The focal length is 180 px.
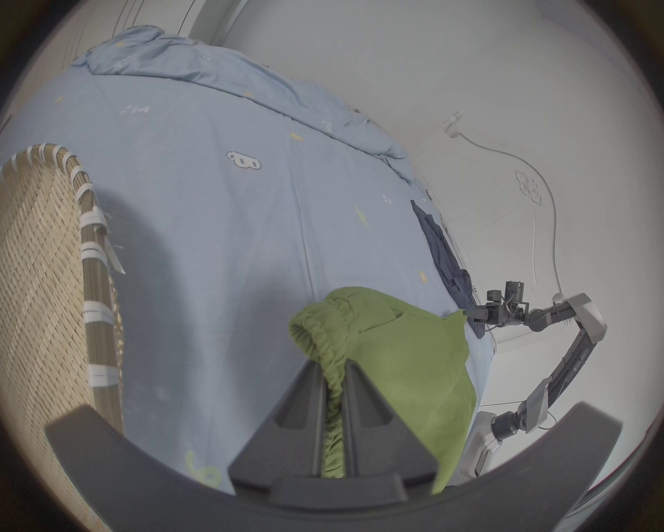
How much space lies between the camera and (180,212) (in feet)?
0.45

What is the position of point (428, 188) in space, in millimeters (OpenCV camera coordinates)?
(634, -514, 1062)

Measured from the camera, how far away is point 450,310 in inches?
18.05

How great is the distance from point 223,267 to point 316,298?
0.10 metres

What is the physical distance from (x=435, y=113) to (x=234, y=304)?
172.4 cm

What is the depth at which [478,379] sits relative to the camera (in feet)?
1.39

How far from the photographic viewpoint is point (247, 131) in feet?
0.82

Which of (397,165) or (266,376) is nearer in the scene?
(266,376)

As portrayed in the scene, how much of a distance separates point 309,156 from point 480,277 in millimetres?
1013

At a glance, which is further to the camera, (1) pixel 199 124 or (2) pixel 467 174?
(2) pixel 467 174

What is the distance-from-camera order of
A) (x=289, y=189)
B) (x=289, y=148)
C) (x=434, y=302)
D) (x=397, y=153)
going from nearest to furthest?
(x=289, y=189) → (x=289, y=148) → (x=434, y=302) → (x=397, y=153)

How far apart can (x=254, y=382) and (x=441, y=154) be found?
1.43 m

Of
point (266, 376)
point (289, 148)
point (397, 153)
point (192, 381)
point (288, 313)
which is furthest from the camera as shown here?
point (397, 153)

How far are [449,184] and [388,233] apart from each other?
928 mm

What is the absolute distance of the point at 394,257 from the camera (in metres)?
0.36

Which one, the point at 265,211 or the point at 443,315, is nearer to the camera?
the point at 265,211

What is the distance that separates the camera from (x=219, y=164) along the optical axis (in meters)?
0.19

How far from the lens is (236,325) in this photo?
135mm

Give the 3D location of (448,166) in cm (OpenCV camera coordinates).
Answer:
(73.6, -64.0, 94.5)

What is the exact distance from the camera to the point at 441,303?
0.43 meters

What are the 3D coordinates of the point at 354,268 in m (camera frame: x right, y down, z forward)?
(0.030, 0.004, 0.263)

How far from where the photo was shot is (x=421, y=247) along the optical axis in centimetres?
50.1

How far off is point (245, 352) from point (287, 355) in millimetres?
38
